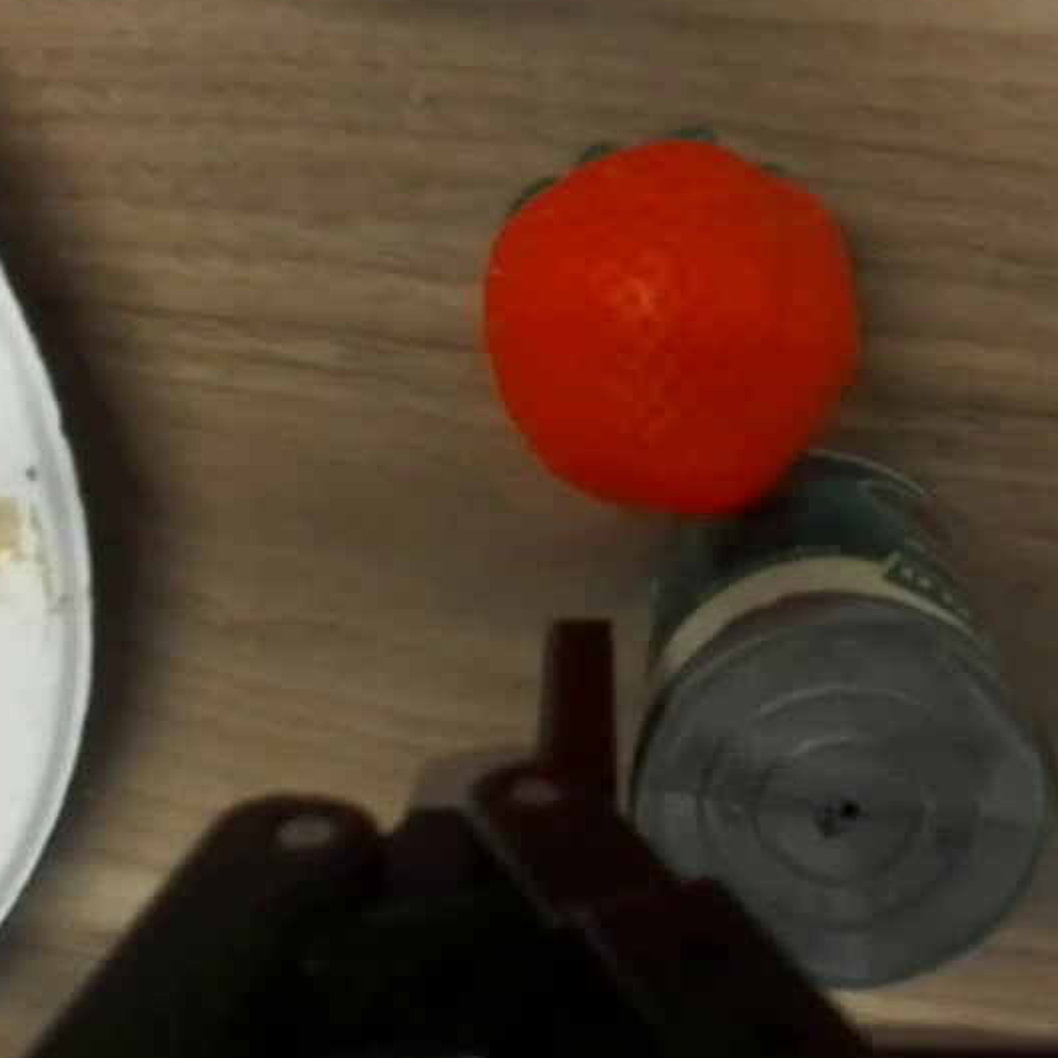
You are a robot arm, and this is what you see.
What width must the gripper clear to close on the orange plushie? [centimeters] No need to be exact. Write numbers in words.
four centimetres
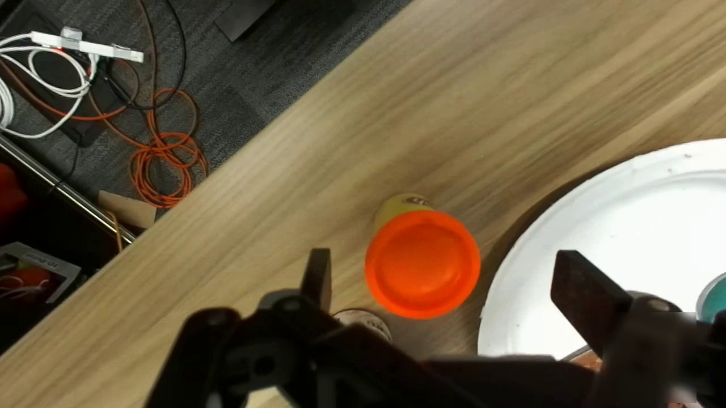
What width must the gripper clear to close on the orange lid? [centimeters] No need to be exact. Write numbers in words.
five centimetres
